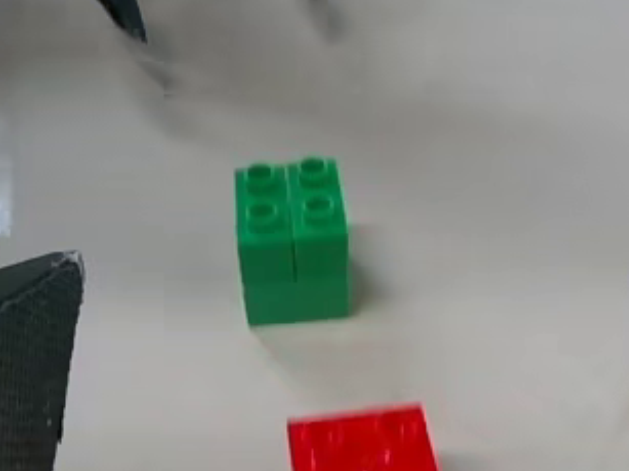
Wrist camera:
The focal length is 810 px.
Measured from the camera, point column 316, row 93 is 31.3 centimeters away.
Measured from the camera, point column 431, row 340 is 23.3 centimeters away.
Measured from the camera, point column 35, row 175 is 28.8 centimeters away.
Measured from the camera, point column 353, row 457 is 16.9 centimeters away.
